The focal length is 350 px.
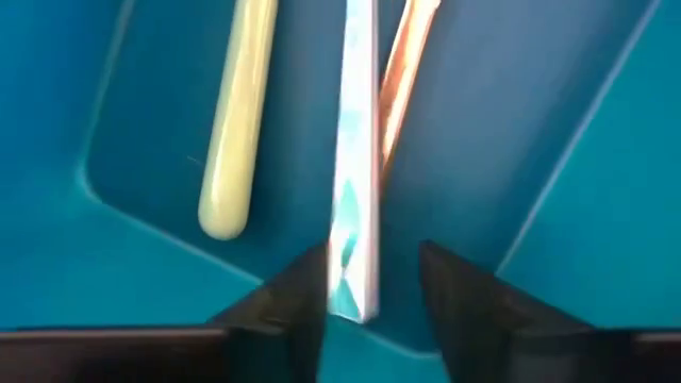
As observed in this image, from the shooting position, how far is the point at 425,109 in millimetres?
119

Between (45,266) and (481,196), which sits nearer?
(45,266)

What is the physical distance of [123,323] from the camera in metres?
0.10

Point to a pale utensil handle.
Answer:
[353, 160]

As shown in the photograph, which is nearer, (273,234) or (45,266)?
(45,266)

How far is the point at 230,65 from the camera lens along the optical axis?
0.385 ft

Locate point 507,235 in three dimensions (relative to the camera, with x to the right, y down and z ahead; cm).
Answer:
(6.0, 1.5, 12.6)

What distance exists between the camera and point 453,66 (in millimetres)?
118

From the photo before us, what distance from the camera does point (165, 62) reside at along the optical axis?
0.12 m

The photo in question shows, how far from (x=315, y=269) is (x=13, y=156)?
0.354 ft

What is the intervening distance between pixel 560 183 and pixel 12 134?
7.18 inches

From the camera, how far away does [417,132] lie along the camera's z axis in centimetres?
12.0

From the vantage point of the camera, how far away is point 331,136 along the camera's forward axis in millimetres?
125

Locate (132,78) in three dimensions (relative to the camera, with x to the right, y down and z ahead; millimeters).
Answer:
(-77, -43, 125)

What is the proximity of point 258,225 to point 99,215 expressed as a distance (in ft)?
0.19

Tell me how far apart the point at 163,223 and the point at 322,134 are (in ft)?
0.24

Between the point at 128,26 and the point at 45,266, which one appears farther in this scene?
the point at 128,26

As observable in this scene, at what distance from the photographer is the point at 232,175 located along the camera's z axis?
120 mm
